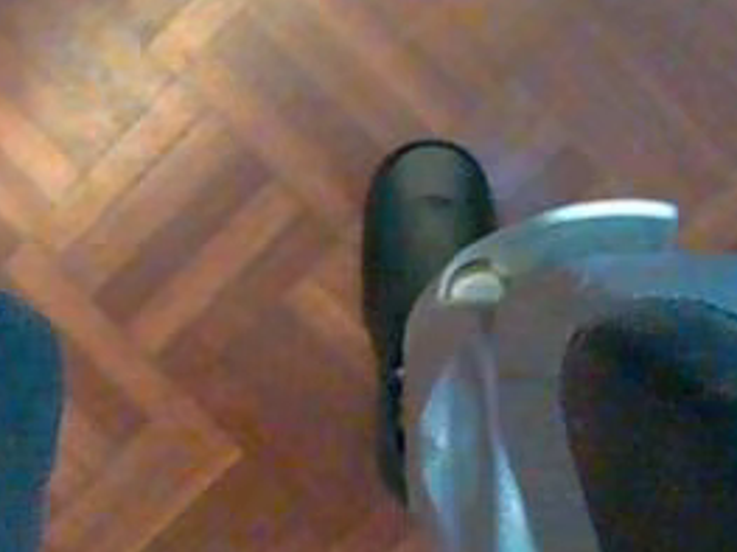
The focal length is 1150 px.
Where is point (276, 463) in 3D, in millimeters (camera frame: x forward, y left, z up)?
(637, 55, -107)

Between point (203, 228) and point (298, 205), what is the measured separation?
5.4 cm

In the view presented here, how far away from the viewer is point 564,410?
111 millimetres

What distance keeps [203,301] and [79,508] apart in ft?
0.473

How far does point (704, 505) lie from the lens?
0.079 metres

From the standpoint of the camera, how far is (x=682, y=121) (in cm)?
62.4

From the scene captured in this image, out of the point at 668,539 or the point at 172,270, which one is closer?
the point at 668,539

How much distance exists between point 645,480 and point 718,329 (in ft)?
0.044

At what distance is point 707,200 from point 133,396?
33.4cm

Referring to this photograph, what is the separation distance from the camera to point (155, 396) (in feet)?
2.056

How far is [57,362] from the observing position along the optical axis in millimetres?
98

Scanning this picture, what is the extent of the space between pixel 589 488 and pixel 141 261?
535 millimetres

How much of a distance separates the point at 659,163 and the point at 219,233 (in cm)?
24.1

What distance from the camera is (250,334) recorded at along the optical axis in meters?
0.623

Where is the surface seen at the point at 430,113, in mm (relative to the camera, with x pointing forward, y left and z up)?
(616, -30, 88)

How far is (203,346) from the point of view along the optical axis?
2.048ft

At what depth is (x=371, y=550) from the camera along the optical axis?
0.645 m

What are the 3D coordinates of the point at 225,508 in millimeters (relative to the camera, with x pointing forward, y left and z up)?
(639, 85, -134)

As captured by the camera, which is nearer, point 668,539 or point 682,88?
point 668,539

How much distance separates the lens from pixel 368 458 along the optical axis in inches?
25.19
